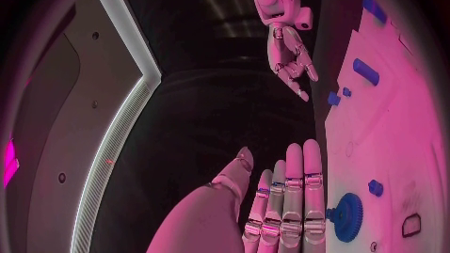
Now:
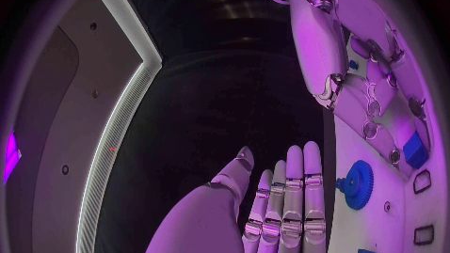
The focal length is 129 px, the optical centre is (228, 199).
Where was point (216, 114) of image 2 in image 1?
[212, 133]
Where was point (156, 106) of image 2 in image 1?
[154, 121]
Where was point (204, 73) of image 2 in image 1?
[202, 91]
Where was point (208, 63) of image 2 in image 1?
[206, 81]
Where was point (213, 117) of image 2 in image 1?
[209, 136]
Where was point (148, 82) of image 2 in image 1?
[147, 96]
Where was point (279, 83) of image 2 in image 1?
[274, 103]
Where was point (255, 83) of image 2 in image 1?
[251, 103]
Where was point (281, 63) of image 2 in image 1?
[276, 83]
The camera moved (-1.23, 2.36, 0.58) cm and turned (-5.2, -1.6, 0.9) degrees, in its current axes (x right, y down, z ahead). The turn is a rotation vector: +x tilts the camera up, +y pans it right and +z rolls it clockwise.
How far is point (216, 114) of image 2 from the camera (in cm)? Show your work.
Same point in image 1: (212, 133)
Lens distortion: too large to triangulate
Depth by eye ≈ 70.3 cm
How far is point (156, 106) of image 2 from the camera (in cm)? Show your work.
Same point in image 1: (154, 121)
Lens distortion: too large to triangulate
Depth by eye ≈ 89.6 cm
